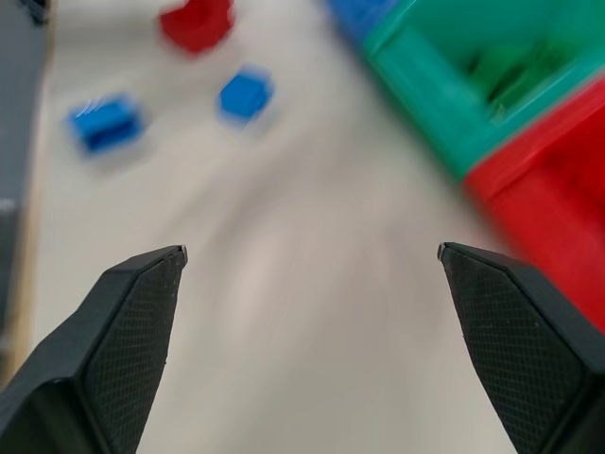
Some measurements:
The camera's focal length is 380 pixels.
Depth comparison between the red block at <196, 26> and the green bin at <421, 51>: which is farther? The red block.
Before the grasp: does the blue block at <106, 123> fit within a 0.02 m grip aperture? No.
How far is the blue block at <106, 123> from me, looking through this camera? 19.4 cm.
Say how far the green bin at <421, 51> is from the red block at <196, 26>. 15.5 cm.
